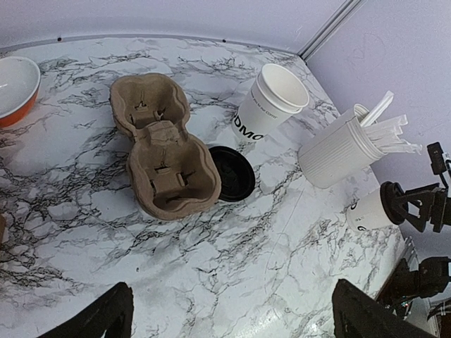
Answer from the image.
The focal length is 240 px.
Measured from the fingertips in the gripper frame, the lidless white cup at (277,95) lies 6.5 cm right, 5.6 cm up and 26.5 cm forward.
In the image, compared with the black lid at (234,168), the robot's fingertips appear lower.
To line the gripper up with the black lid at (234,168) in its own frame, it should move 0.6 cm right and 6.3 cm down.
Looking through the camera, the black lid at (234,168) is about 37.8 cm away.
